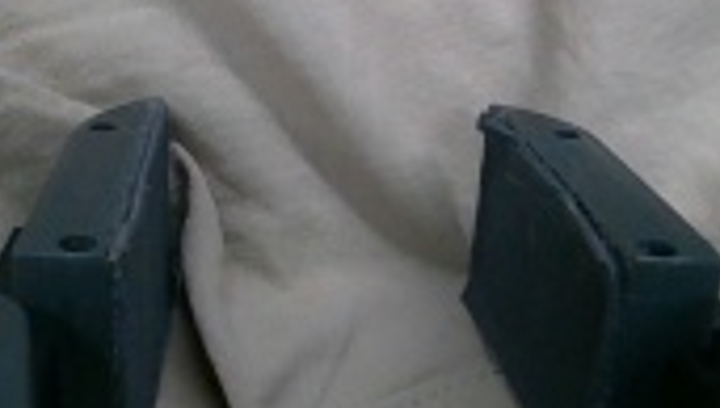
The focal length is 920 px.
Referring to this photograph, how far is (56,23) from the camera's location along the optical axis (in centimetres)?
11.5

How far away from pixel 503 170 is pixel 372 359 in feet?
0.086

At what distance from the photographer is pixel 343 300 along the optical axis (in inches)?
4.34

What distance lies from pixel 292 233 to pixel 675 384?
0.050 m

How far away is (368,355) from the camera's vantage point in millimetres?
105

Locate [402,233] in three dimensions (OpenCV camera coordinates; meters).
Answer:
(0.005, 0.004, 0.116)

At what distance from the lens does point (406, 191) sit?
11.5cm

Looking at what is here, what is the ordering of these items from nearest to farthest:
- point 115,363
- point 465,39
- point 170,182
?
point 115,363
point 170,182
point 465,39

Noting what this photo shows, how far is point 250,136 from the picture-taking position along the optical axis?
11.5 cm

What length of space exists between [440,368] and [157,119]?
4.2 centimetres

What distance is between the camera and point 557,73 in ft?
0.432

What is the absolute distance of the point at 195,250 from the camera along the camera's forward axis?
0.102 metres

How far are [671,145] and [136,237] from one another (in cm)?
7.5

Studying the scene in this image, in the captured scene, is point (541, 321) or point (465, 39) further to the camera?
point (465, 39)

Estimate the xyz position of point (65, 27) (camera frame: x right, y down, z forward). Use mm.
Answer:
(-39, -23, 115)

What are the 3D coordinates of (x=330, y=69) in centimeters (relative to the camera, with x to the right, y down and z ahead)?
(-0.4, -1.7, 11.8)

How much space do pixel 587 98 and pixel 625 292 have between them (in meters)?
0.058

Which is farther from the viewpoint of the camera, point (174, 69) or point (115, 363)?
point (174, 69)

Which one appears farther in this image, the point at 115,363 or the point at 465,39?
the point at 465,39

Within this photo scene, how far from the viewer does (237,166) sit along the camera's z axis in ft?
0.374

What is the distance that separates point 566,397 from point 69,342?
0.142 feet

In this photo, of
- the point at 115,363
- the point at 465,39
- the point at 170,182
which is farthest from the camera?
the point at 465,39

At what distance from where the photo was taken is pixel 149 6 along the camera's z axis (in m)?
0.119
